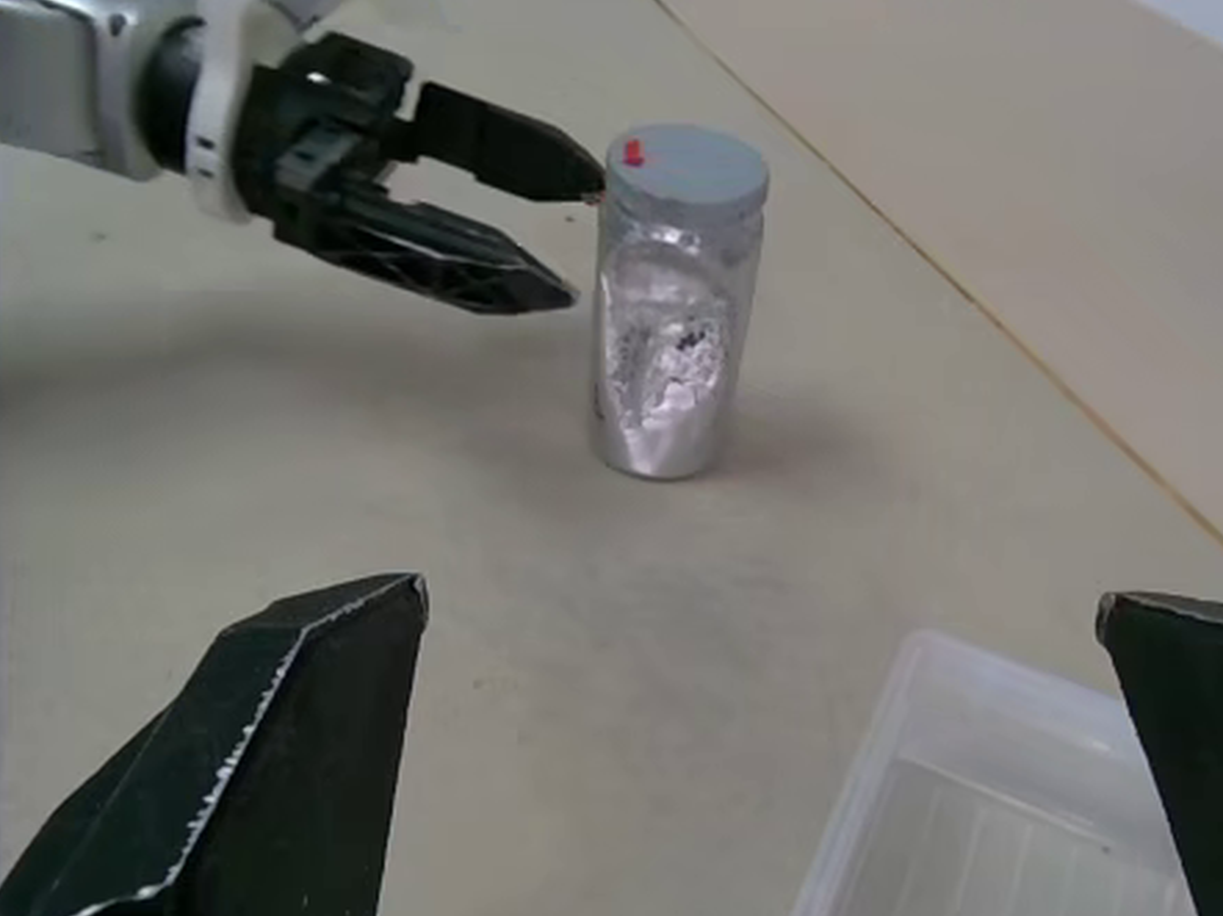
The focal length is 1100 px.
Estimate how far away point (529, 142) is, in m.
0.390
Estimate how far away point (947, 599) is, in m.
0.362
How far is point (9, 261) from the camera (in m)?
0.431
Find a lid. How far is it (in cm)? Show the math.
Location: (709, 172)
Edges: (609, 149), (763, 192)
Size in pixels = sqrt((763 - 609)^2 + (192 - 149)^2) = 160 px
Physical size ≈ 4.7 cm
Depth = focal length * physical size / size in pixels = 1100 * 4.7 / 160 = 32.3 cm
